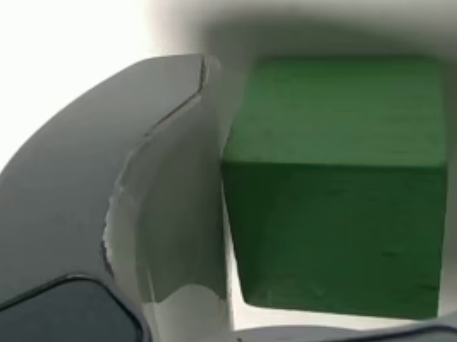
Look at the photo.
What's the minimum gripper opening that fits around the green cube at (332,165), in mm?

38 mm.

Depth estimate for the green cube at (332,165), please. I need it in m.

0.116 m.

